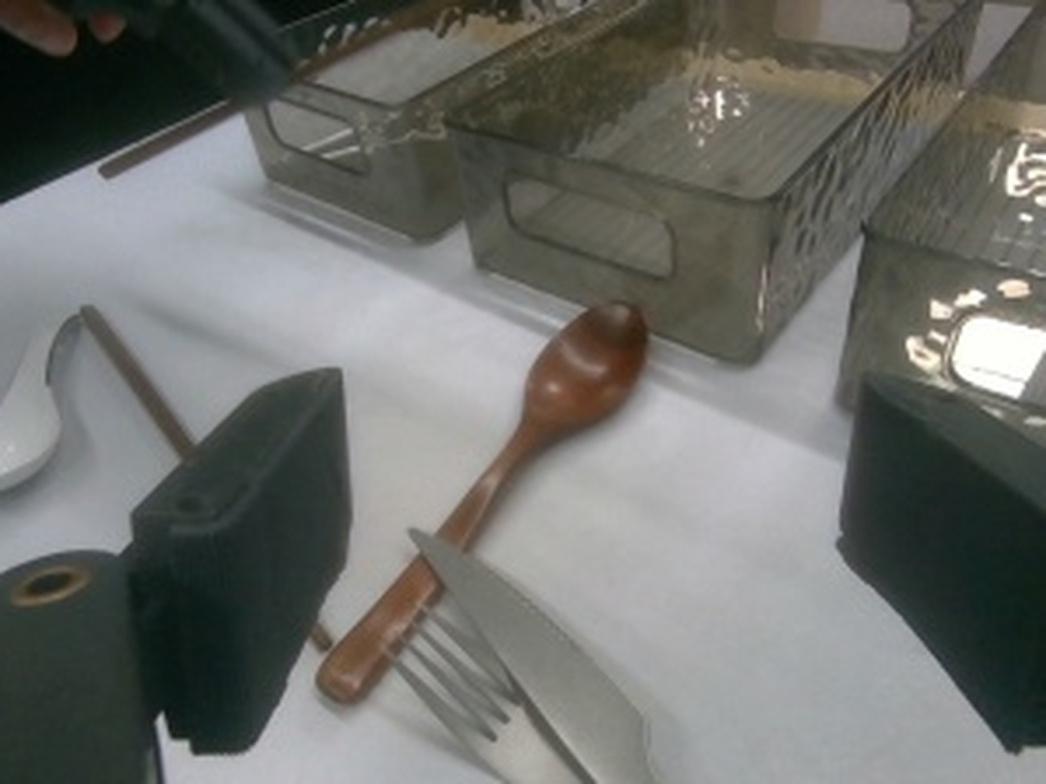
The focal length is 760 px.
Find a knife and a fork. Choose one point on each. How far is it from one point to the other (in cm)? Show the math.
Knife: at (596, 722), depth ~ 20.1 cm
Fork: at (481, 708), depth ~ 21.3 cm
Difference across the image ~ 3.1 cm
Depth difference = 21.3 - 20.1 = 1.2 cm
Distance = sqrt(difference across the image**2 + depth difference**2) = sqrt(3.1**2 + 1.2**2) = 3.3 cm
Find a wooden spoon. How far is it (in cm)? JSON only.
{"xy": [585, 369], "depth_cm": 29.0}
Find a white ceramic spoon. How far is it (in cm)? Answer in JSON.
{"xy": [12, 449], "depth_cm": 31.5}
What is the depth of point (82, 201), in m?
0.481
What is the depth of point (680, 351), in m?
0.315
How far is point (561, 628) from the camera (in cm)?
22.1
